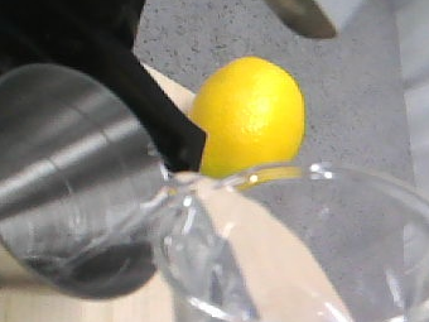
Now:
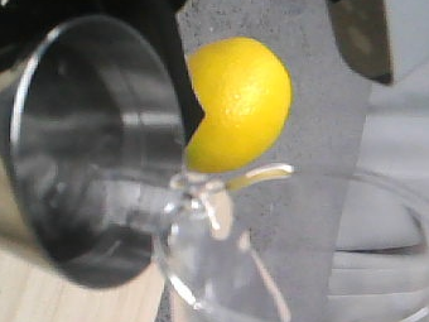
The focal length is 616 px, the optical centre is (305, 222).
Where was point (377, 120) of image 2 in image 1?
[415, 93]
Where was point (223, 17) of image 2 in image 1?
[225, 48]
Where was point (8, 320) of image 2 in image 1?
out of view
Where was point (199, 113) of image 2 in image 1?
[199, 132]
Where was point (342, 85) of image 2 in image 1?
[368, 71]
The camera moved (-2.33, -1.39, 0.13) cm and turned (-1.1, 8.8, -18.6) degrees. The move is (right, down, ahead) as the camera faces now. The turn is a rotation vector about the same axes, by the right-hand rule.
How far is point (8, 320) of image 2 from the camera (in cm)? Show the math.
Match in image 1: out of view, so can't triangulate
Estimated depth ≈ 25.4 cm
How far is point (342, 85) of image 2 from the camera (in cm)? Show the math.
Match in image 1: (368, 71)
Lens distortion: small
Corrected for the turn = (368, 71) rotated by (1.1, -8.8, 18.6) degrees = (321, 73)
Disparity in x = 321 − 342 = -21 px
Pixels from centre = 321 − 305 = 16 px
Depth = (focal length × move right − pixels from centre × move ahead) / disparity = (616 × (-2.33) − 16 × 0.13) / (-21) = (-1435.28 − 2.08) / (-21) = -1437.36 / (-21) = 68.4 cm
